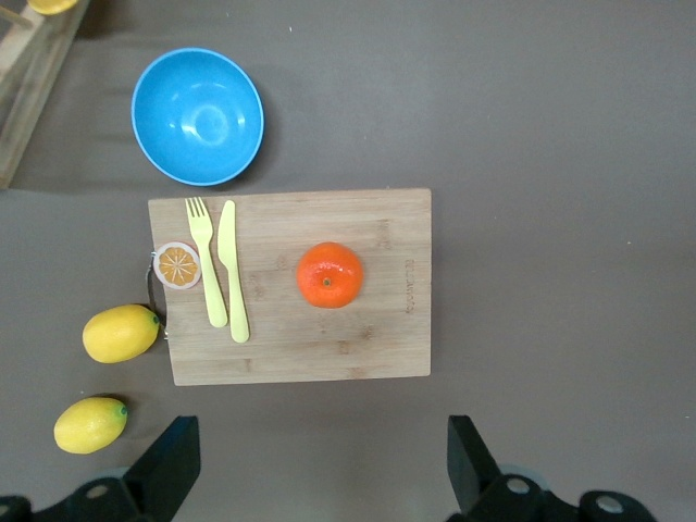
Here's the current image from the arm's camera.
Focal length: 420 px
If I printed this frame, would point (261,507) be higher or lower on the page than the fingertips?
Lower.
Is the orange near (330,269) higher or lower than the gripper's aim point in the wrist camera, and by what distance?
Up 3.3 centimeters.
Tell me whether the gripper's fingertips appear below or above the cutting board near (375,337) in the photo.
Below.
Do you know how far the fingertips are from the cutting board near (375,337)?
Approx. 36.7 centimeters.
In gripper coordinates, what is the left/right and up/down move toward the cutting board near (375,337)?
Right 4.0 centimeters, then down 6.0 centimeters.
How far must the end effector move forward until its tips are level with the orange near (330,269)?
Approx. 28.8 centimeters.
